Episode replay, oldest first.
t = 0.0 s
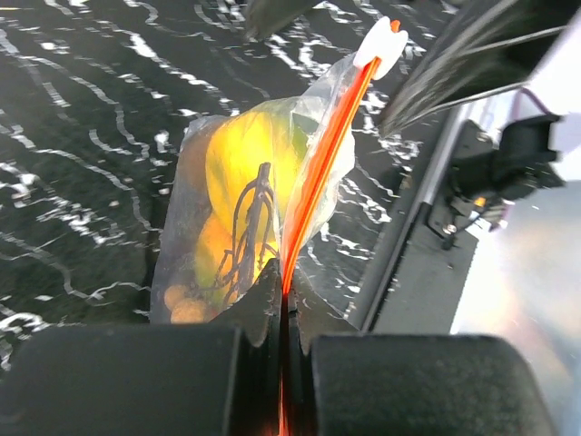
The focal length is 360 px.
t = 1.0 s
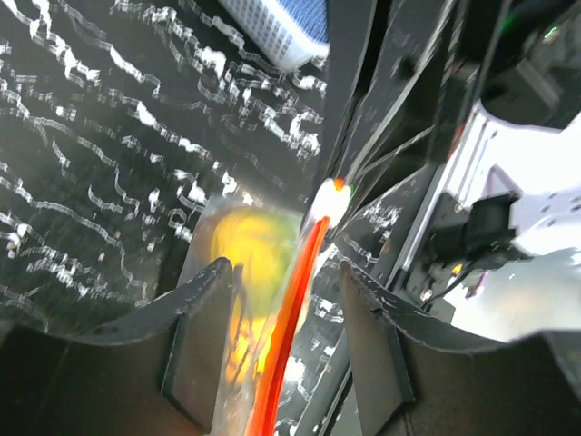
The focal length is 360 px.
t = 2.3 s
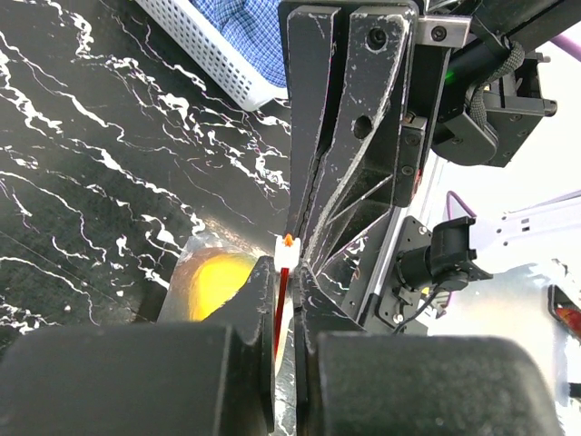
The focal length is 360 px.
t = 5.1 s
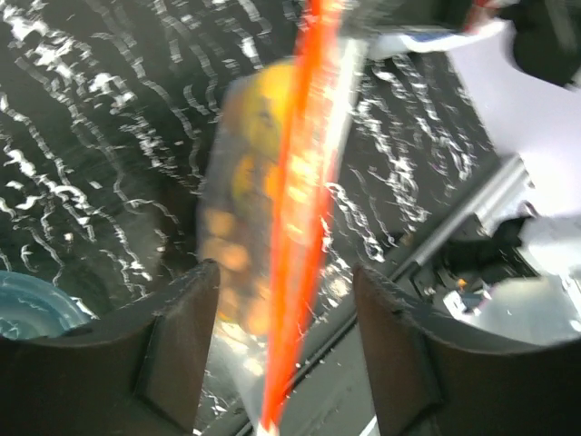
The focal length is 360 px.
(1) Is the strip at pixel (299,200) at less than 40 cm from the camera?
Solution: Yes.
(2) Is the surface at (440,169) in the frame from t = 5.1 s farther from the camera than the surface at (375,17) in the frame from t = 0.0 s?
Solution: Yes.
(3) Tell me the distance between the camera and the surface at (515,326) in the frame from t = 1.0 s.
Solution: 60.7 cm.
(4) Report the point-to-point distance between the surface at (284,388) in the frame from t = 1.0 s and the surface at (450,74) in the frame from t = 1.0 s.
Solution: 37.9 cm.
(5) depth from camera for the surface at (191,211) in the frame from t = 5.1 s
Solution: 41.5 cm.
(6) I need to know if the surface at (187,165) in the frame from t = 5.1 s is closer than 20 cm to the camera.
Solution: No.
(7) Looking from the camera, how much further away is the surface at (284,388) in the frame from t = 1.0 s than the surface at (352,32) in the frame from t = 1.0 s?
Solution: 27.4 cm.
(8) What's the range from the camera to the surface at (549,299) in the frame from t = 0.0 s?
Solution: 59.4 cm.
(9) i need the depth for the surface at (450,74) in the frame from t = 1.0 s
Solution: 14.5 cm.
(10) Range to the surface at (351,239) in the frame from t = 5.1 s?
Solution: 51.6 cm.
